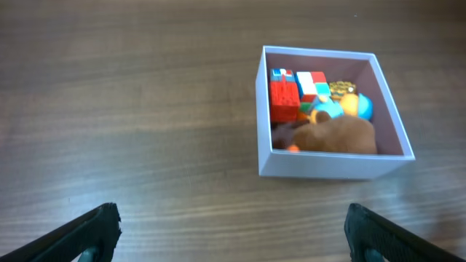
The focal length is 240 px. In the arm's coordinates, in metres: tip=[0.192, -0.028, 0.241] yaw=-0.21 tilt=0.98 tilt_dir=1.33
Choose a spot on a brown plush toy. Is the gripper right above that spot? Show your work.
Brown plush toy: at (344, 134)
Spot straight below the gripper: (221, 251)
Error right in the image ~ 0.159 m
Error up in the image ~ 0.138 m
Image right, in the arm's axes = (cos(yaw), sin(yaw)) = (cos(-0.21), sin(-0.21)) = (0.978, -0.208)
Image up, in the arm's axes = (-sin(yaw), cos(yaw)) = (0.208, 0.978)
Move = error right * image right + error up * image up = 0.159 * (0.978, -0.208) + 0.138 * (0.208, 0.978) = (0.184, 0.102) m
Goal = tip + move = (0.192, -0.028) + (0.184, 0.102) = (0.376, 0.074) m
Length of the move = sqrt(0.184**2 + 0.102**2) = 0.210 m
Lined up (within 0.02 m)? 0.210 >= 0.02, so no
